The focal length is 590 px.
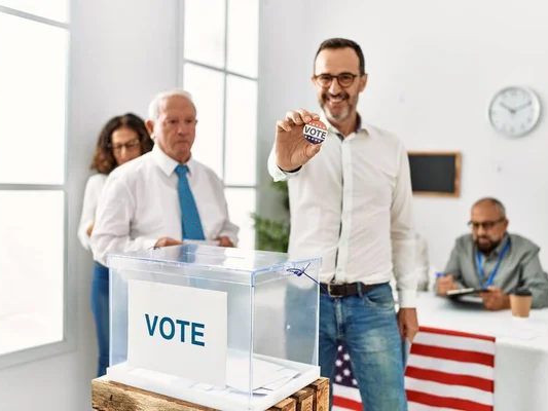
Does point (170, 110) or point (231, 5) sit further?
point (231, 5)

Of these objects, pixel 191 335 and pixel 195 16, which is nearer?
pixel 191 335

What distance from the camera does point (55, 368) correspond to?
274 cm

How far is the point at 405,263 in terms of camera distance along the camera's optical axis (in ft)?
6.26

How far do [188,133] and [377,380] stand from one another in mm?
969

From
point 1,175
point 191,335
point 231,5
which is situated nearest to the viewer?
point 191,335

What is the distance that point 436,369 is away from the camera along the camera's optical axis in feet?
7.59

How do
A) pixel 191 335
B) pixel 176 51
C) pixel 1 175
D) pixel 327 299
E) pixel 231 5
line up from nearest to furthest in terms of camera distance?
1. pixel 191 335
2. pixel 327 299
3. pixel 1 175
4. pixel 176 51
5. pixel 231 5

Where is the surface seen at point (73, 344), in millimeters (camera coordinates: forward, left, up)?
(2813, 952, -662)

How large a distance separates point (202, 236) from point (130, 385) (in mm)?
823

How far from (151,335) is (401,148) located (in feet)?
3.62

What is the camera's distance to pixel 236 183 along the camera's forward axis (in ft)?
13.9

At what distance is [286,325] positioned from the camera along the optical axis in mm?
1182

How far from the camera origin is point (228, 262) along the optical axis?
3.50 feet

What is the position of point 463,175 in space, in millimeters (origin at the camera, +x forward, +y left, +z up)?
(4300, -1380, 221)

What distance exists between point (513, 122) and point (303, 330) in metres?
3.41

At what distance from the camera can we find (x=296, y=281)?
1.17 m

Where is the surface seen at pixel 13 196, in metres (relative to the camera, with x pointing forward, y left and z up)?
(2.58, 1.13, 0.04)

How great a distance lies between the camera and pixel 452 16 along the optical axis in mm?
4328

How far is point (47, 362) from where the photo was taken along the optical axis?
8.86 feet

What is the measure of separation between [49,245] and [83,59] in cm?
90

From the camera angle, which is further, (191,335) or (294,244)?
(294,244)

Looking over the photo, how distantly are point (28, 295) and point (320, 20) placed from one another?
330 centimetres
